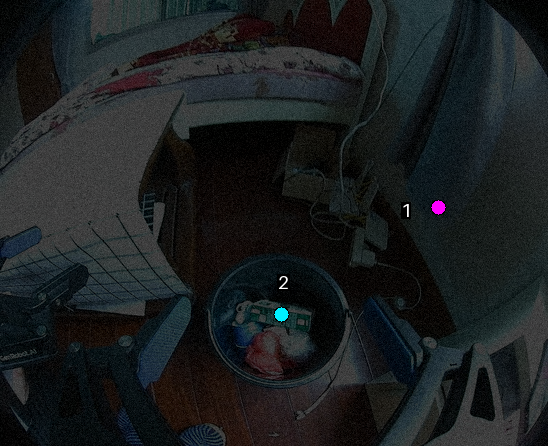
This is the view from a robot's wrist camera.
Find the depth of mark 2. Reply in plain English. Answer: Mark 2 lies at roughly 0.410 metres from the camera.
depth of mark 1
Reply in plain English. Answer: The estimated depth of mark 1 from the camera is 0.372 metres.
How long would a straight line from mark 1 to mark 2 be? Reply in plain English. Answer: The vector from mark 1 to mark 2 has a length of 0.427 metres.
